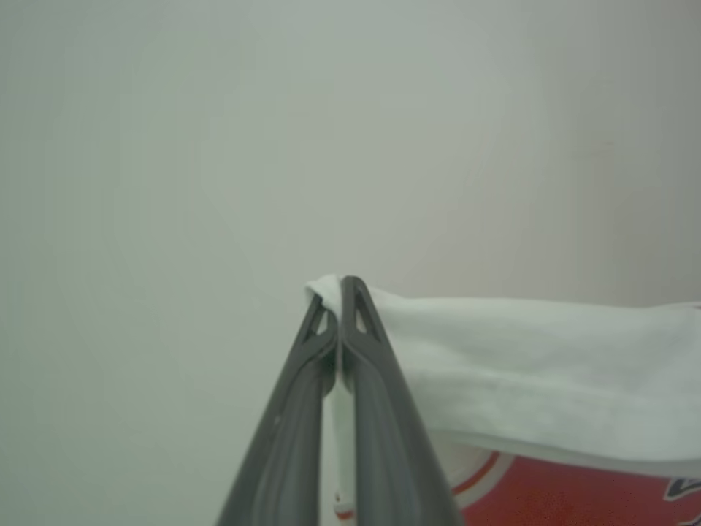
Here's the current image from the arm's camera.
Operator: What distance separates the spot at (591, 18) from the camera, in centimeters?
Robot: 60.2 centimeters
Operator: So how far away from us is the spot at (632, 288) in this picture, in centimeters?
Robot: 58.7 centimeters
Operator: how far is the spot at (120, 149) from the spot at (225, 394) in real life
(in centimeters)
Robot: 36.4 centimeters
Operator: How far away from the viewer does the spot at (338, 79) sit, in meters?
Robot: 0.522 meters
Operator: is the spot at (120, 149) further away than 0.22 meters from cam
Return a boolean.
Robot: True
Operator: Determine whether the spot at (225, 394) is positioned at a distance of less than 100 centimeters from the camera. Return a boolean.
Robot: True
